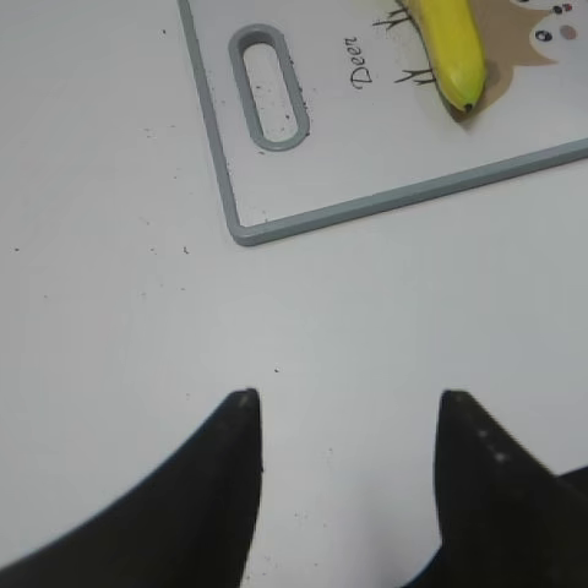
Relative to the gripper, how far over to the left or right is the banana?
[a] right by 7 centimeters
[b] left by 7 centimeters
a
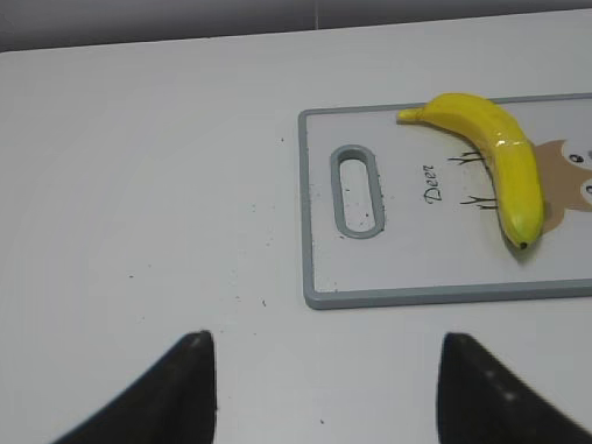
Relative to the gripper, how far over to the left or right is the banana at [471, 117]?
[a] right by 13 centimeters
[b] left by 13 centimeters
a
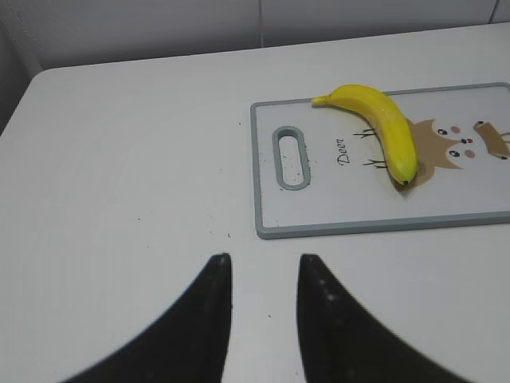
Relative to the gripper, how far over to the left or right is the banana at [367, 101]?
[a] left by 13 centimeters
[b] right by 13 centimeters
b
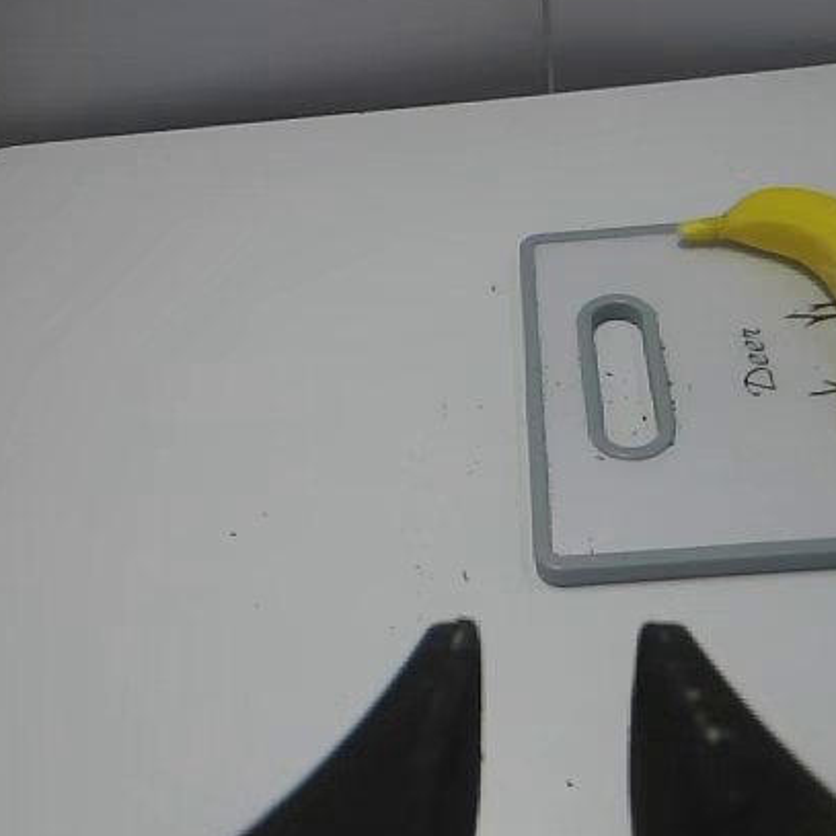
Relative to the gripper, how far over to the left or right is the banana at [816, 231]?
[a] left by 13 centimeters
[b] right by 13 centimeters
b
